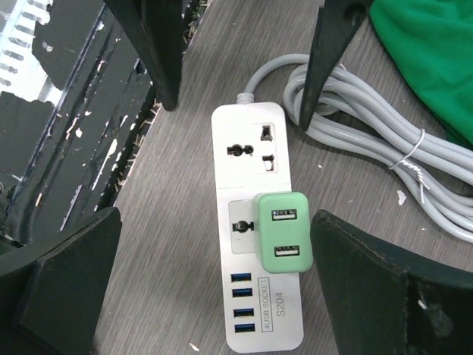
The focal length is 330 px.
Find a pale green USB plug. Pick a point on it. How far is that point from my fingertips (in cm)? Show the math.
Where the fingertips would meet: at (212, 216), depth ≈ 14.9 cm
Pale green USB plug: at (280, 208), depth ≈ 16.3 cm
Ahead = object depth − fingertip depth = 16.3 − 14.9 = 1.4 cm
Right of the fingertips ≈ 3.3 cm
Down from the fingertips ≈ -0.2 cm
Straight-line distance = √(ahead² + right² + down²) = √(1.4² + 3.3² + (-0.2)²) = 3.6 cm
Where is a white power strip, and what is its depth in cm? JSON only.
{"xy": [261, 294], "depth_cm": 20.4}
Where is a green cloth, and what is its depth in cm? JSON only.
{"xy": [462, 38], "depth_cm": 21.9}
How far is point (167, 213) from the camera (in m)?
0.24
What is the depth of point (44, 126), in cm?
24.4
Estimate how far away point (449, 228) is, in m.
0.22
